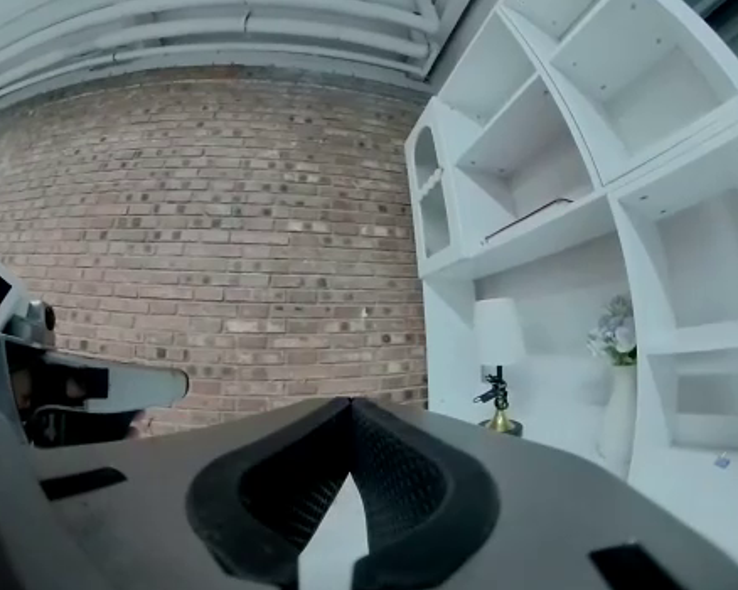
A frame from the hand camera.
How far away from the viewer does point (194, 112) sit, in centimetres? 92.5 cm
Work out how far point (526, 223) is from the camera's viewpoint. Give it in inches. 20.5 in
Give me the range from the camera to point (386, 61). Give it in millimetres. 1097 mm
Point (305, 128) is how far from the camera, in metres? 1.075 m
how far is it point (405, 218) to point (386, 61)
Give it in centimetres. 94.0 cm
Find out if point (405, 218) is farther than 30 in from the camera yes
